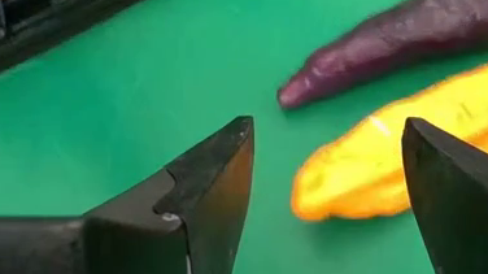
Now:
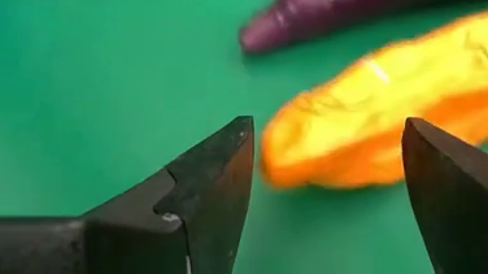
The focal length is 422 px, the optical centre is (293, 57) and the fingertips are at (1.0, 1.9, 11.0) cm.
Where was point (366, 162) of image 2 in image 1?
[374, 197]
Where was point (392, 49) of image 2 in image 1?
[393, 107]
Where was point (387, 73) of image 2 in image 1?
[387, 127]
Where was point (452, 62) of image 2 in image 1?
[439, 117]
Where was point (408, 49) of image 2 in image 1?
[404, 107]
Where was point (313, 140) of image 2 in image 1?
[332, 182]
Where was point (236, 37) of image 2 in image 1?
[275, 97]
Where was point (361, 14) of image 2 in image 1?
[371, 73]
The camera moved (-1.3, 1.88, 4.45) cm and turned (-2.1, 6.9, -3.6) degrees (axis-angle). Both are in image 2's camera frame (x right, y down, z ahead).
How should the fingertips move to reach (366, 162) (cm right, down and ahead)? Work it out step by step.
Same point in image 1: (374, 197)
Lens distortion: small
Corrected for the turn = (374, 197) rotated by (2.1, -6.9, 3.6) degrees = (313, 181)
Disparity in x = 313 − 366 = -53 px
Pixels from centre = 313 − 293 = 20 px
Depth = (focal length × move right − pixels from centre × move ahead) / disparity = (422 × (-1.3) − 20 × 4.45) / (-53) = (-548.6 − 89) / (-53) = -637.6 / (-53) = 12.0 cm
Right of the camera = (x − centre x) × depth / focal length = (366 − 293) × 12.0 / 422 = 2.1 cm
Down from the camera = (y − centre y) × depth / focal length = (162 − 57) × 12.0 / 422 = 3.0 cm
From the fingertips = (right, down, depth) − fingertips = (2.1, 3.0, 12.0) − (1.0, 1.9, 11.0) = (1.1, 1.1, 1.0) cm
Between the fingers? maybe
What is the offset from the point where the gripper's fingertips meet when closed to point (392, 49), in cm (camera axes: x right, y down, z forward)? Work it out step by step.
Same point in image 1: (393, 107)
Lens distortion: small
Corrected for the turn = (393, 107) rotated by (2.1, -6.9, 3.6) degrees = (338, 95)
Disparity in x = 338 − 392 = -54 px
Pixels from centre = 338 − 293 = 45 px
Depth = (focal length × move right − pixels from centre × move ahead) / disparity = (422 × (-1.3) − 45 × 4.45) / (-54) = (-548.6 − 200.25) / (-54) = -748.85 / (-54) = 13.9 cm
Right of the camera = (x − centre x) × depth / focal length = (392 − 293) × 13.9 / 422 = 3.3 cm
Down from the camera = (y − centre y) × depth / focal length = (49 − 57) × 13.9 / 422 = -0.3 cm
From the fingertips = (right, down, depth) − fingertips = (3.3, -0.3, 13.9) − (1.0, 1.9, 11.0) = (2.3, -2.2, 2.9) cm
Between the fingers? no
